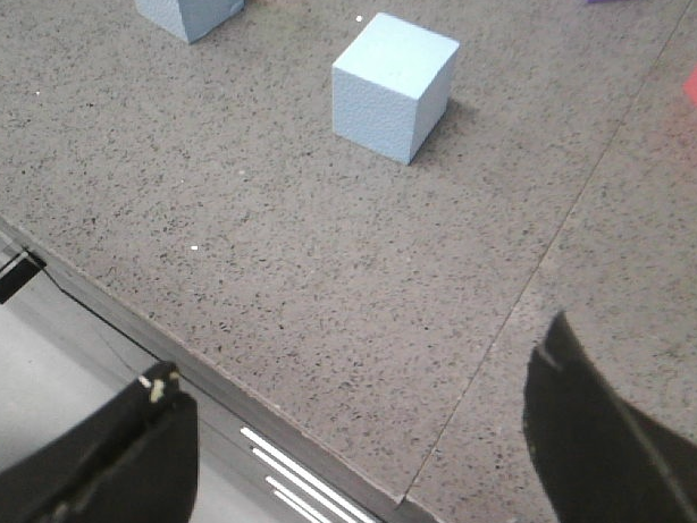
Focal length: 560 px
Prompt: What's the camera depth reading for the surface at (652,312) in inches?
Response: 12.8 inches

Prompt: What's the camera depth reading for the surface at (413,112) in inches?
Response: 13.1 inches

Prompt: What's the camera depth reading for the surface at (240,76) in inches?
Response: 16.3 inches

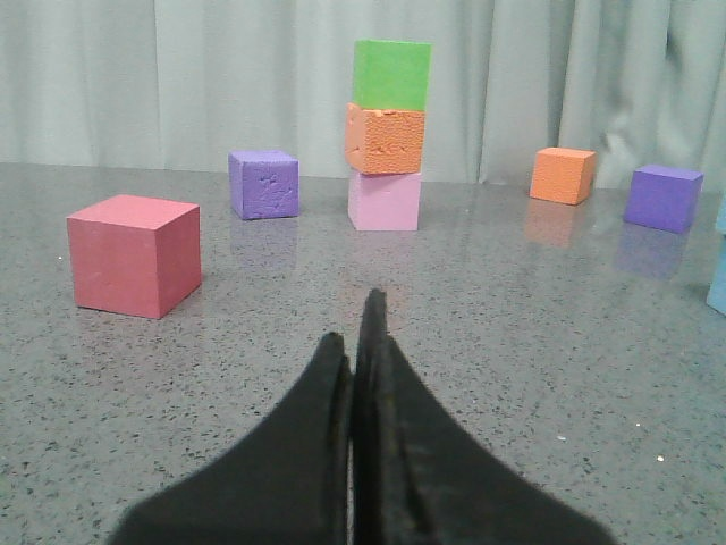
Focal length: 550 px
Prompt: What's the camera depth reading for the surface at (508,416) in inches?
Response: 11.1 inches

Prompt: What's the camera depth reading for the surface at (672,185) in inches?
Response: 23.7 inches

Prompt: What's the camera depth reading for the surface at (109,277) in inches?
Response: 13.9 inches

